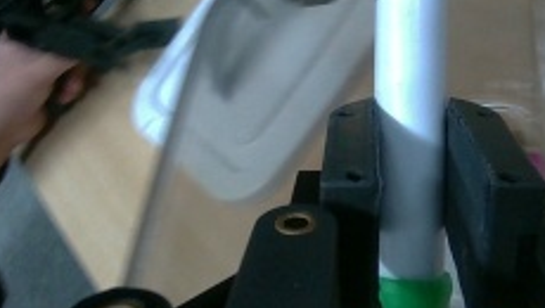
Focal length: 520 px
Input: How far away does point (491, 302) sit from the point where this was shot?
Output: approximately 74mm
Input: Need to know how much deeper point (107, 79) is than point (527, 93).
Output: approximately 214mm
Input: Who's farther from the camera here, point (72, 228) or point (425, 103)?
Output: point (72, 228)
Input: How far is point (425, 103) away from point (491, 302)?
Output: approximately 36mm
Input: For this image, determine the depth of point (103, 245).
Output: approximately 423mm
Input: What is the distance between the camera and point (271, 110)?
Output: approximately 373mm
